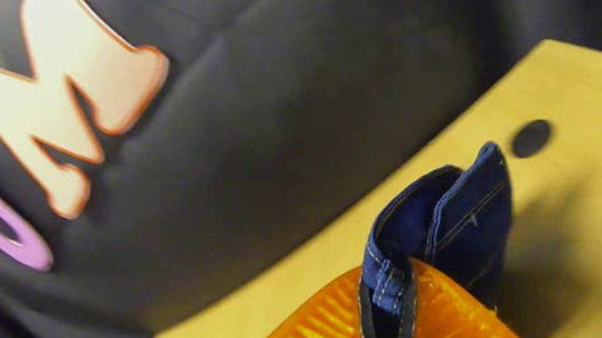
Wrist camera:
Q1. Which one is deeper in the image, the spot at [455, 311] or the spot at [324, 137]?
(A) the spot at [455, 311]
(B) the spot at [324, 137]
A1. (B)

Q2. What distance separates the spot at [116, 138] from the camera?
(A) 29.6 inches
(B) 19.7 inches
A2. (B)

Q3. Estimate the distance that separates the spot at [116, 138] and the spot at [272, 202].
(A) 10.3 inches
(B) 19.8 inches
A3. (A)

